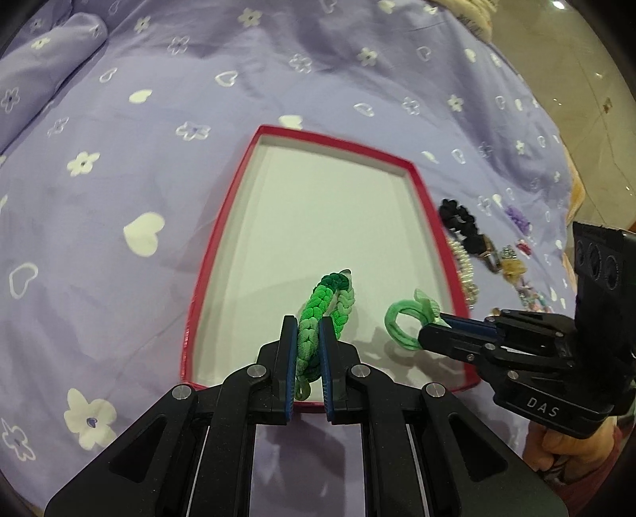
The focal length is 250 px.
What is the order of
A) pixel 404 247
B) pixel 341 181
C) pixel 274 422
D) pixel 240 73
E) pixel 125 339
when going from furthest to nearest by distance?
1. pixel 240 73
2. pixel 341 181
3. pixel 404 247
4. pixel 125 339
5. pixel 274 422

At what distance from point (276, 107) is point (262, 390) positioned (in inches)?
14.57

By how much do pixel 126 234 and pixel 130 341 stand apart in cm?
8.8

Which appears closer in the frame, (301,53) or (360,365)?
(360,365)

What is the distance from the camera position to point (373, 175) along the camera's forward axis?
0.302 m

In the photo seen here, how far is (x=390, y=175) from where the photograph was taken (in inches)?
12.34

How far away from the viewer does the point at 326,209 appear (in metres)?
0.245

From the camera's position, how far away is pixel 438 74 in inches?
14.85

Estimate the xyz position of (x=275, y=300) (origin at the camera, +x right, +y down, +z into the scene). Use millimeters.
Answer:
(-23, 28, 179)

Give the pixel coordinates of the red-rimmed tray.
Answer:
[223,239]

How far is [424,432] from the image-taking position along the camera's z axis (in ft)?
0.182

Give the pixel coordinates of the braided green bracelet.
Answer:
(318, 314)

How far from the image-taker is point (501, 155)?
0.454 metres

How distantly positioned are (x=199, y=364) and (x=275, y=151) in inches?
9.79

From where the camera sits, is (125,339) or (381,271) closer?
(125,339)

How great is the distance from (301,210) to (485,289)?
0.251m

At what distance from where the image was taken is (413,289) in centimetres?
21.5

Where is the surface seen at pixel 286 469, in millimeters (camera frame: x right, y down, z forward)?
(-12, 121, 105)

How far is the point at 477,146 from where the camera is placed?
1.513 feet
